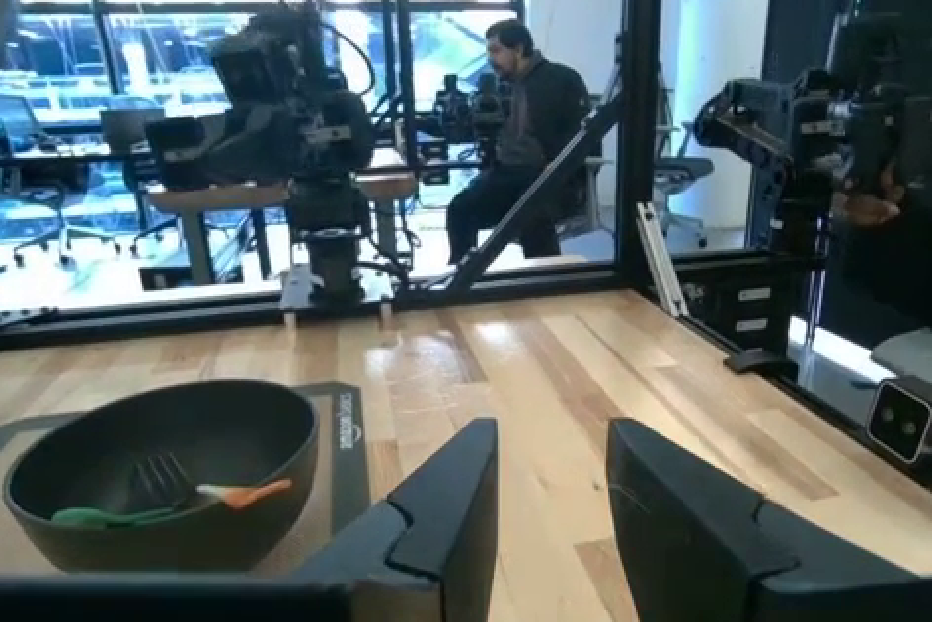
To aim at the dark fork, where should the TCP go, across and up or down? No need to be exact.
21 centimeters left, 16 centimeters down
Which way should the end effector shift to line up with the dark bowl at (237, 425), left or right?
left
Approach-axis distance from fingertips to the dark fork, please. No need to be exact.
23 centimeters
What is the projected distance from the fingertips to the dark bowl along the approach direction? No need to be exact.
26 centimeters
